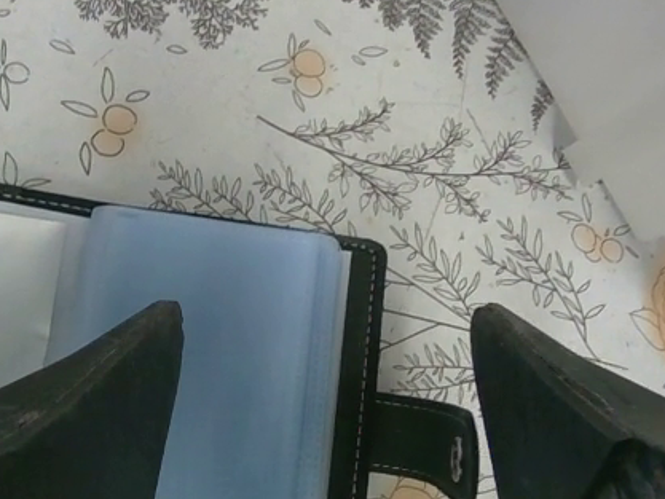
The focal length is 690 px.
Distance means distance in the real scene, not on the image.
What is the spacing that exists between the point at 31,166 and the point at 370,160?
3.87 inches

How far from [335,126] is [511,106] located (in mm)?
62

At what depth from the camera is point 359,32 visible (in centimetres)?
22.3

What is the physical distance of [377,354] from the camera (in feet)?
0.630

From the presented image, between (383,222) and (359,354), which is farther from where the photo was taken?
(383,222)

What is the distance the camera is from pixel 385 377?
0.199 m

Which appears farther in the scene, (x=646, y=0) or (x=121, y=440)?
(x=646, y=0)

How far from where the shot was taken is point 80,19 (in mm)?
202

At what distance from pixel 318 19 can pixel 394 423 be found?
12.7 centimetres

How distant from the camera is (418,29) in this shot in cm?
22.8

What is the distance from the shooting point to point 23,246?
184 millimetres

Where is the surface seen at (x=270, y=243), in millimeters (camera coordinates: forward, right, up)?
(188, -17, 2)

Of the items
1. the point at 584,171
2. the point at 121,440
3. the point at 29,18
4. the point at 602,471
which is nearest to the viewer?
the point at 602,471

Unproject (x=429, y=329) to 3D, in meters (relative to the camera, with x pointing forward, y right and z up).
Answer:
(0.206, 0.029, -0.024)

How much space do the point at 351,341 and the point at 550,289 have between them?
0.071m

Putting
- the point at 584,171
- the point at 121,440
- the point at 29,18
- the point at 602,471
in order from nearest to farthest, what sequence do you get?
1. the point at 602,471
2. the point at 121,440
3. the point at 29,18
4. the point at 584,171

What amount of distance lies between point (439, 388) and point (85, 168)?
119 mm

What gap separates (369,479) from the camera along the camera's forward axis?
0.192 m

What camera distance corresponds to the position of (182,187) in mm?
198

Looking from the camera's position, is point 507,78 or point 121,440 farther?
point 507,78

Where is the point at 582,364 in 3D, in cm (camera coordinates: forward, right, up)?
(10.8, 3.9, -1.8)

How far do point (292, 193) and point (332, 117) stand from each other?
0.029 metres

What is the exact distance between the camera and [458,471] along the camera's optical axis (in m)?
0.182
